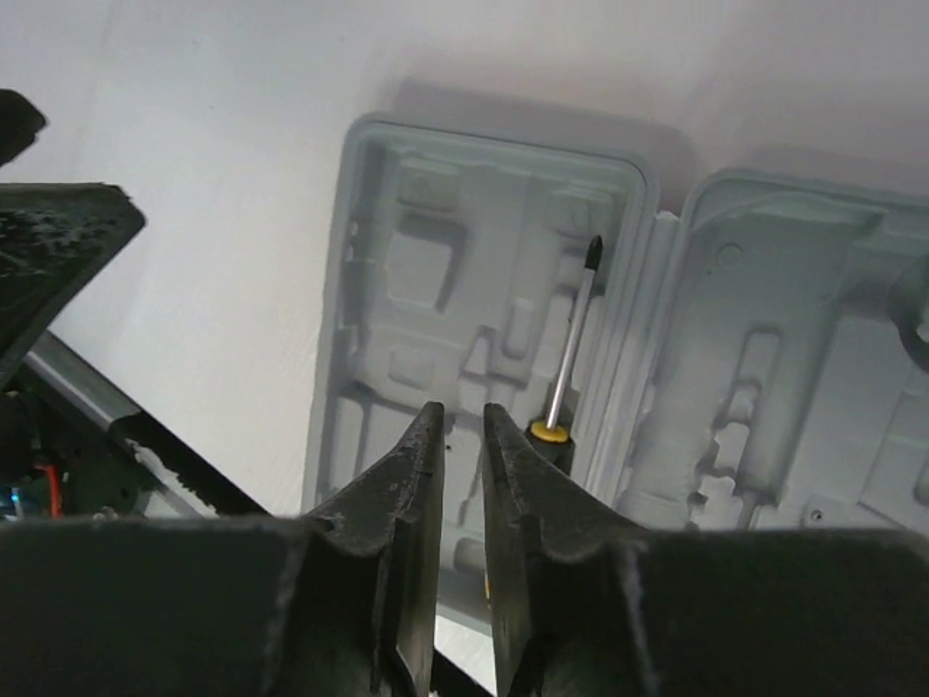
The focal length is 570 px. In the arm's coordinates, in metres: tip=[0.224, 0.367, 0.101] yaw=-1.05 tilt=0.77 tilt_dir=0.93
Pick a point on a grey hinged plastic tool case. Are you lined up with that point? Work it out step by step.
Grey hinged plastic tool case: at (749, 384)
Spot straight below the gripper: (531, 356)
Offset right in the picture ~ 0.078 m
Offset up in the picture ~ -0.005 m
Picture right, in the arm's axes = (cos(yaw), sin(yaw)) = (cos(-1.05), sin(-1.05)) = (0.498, -0.867)
Picture up, in the arm's axes = (-sin(yaw), cos(yaw)) = (0.867, 0.498)
Move = offset right * picture right + offset up * picture up = 0.078 * (0.498, -0.867) + (-0.005) * (0.867, 0.498) = (0.035, -0.070) m
Target = tip + move = (0.224, 0.367) + (0.035, -0.070) = (0.259, 0.297) m
Distance to move = sqrt(0.035**2 + (-0.070)**2) = 0.078 m
Lined up (within 0.02 m)? 0.078 >= 0.02, so no
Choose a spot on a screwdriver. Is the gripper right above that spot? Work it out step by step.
Screwdriver: at (546, 434)
Spot straight below the gripper: (531, 356)
Offset right in the picture ~ 0.008 m
Offset up in the picture ~ -0.028 m
Picture right, in the arm's axes = (cos(yaw), sin(yaw)) = (cos(-1.05), sin(-1.05)) = (0.498, -0.867)
Picture up, in the arm's axes = (-sin(yaw), cos(yaw)) = (0.867, 0.498)
Move = offset right * picture right + offset up * picture up = 0.008 * (0.498, -0.867) + (-0.028) * (0.867, 0.498) = (-0.020, -0.021) m
Target = tip + move = (0.224, 0.367) + (-0.020, -0.021) = (0.204, 0.346) m
Distance to move = sqrt((-0.020)**2 + (-0.021)**2) = 0.029 m
Lined up (within 0.02 m)? 0.029 >= 0.02, so no
